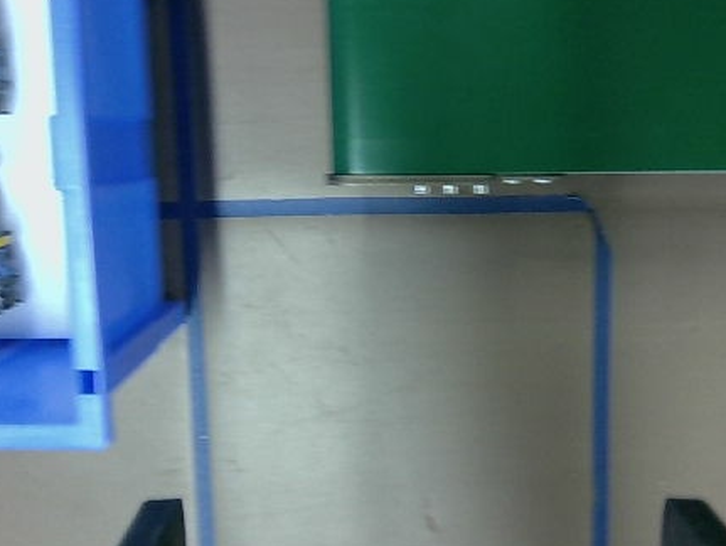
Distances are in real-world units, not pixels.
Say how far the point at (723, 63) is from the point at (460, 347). 20.9 cm
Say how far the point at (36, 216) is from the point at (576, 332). 31.3 cm
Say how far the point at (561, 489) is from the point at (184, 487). 22.8 cm
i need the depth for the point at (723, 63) 36.3 cm
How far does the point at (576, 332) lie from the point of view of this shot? 45.8 cm
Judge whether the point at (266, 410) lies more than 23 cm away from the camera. Yes
